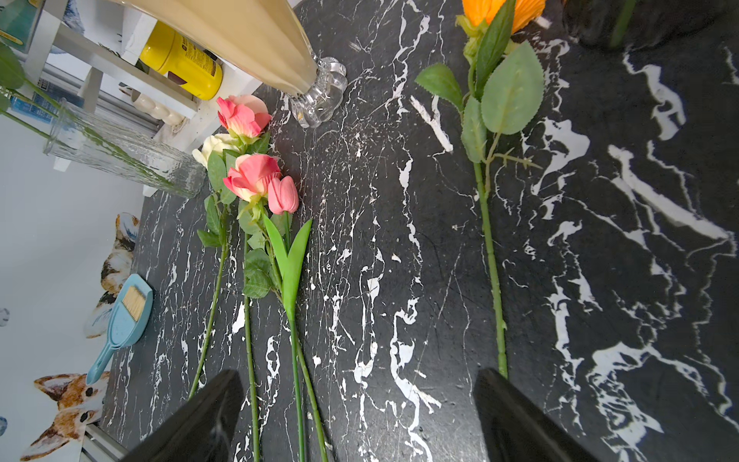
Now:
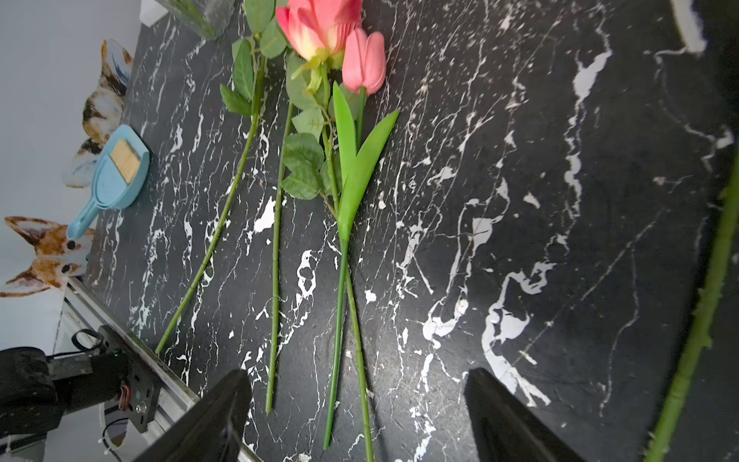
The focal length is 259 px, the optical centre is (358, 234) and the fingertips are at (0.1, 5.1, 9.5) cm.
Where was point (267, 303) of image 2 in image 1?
[247, 392]
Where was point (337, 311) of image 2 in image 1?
[296, 380]
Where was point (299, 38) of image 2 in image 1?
[240, 191]
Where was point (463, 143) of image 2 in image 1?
[352, 231]
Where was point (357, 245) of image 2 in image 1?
[302, 322]
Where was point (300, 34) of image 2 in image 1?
[240, 189]
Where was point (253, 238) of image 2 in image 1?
[232, 339]
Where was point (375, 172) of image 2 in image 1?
[304, 264]
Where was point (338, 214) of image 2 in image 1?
[283, 302]
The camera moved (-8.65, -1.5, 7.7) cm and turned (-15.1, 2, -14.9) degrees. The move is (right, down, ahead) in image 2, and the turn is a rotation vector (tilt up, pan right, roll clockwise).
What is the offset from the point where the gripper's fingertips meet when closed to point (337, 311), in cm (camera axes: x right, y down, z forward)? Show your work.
Same point in image 1: (296, 380)
Lens distortion: small
Without the rotation = (296, 380) rotated by (15.1, -2, 14.9) degrees = (268, 282)
Parallax in x = 268 - 337 = -69 px
Pixels from centre = 268 - 358 = -90 px
Depth = (focal length * move right - pixels from centre * move ahead) / parallax = (259 * (-8.65) - (-90) * 7.7) / (-69) = (-2240.35 - (-693)) / (-69) = -1547.35 / (-69) = 22.4 cm
Right of the camera ~ -1.8 cm
Down from the camera ~ 6.2 cm
Offset = (right, down, depth) - fingertips = (-1.8, 6.2, 22.4) - (0.1, 5.1, 9.5) = (-1.9, 1.1, 12.9) cm
Between the fingers? no
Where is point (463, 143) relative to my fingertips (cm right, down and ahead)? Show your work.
Same point in image 1: (352, 231)
Lens distortion: small
Without the rotation = (352, 231) rotated by (15.1, -2, 14.9) degrees = (353, 159)
Parallax in x = 353 - 463 = -110 px
Pixels from centre = 353 - 358 = -5 px
Depth = (focal length * move right - pixels from centre * move ahead) / parallax = (259 * (-8.65) - (-5) * 7.7) / (-110) = (-2240.35 - (-38.5)) / (-110) = -2201.85 / (-110) = 20.0 cm
Right of the camera ~ 8.2 cm
Down from the camera ~ -6.6 cm
Offset = (right, down, depth) - fingertips = (8.2, -6.6, 20.0) - (0.1, 5.1, 9.5) = (8.1, -11.7, 10.5) cm
Between the fingers? no
